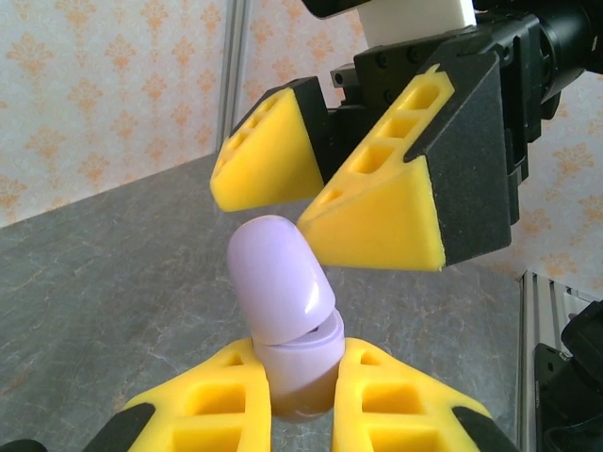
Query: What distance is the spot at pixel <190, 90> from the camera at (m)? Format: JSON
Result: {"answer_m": 0.783}
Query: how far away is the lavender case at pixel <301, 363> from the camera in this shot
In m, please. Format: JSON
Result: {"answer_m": 0.073}
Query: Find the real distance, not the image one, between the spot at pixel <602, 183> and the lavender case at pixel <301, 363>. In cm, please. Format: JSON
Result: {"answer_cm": 73.0}
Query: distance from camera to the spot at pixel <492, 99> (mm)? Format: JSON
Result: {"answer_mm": 96}
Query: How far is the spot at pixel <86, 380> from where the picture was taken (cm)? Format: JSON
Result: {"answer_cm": 36.5}
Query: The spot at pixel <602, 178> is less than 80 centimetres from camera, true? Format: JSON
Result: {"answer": true}
